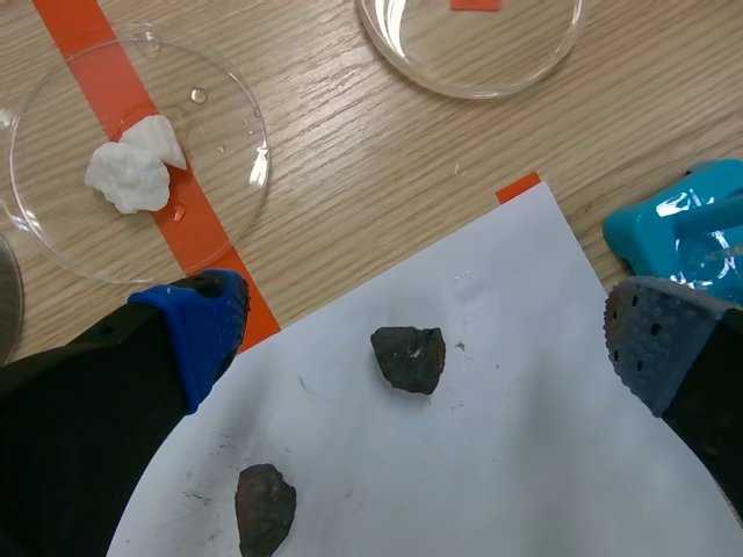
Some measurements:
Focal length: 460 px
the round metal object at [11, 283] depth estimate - 15.5 centimeters
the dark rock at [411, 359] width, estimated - 2.4 centimeters
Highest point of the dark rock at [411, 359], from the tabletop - 1.8 centimeters
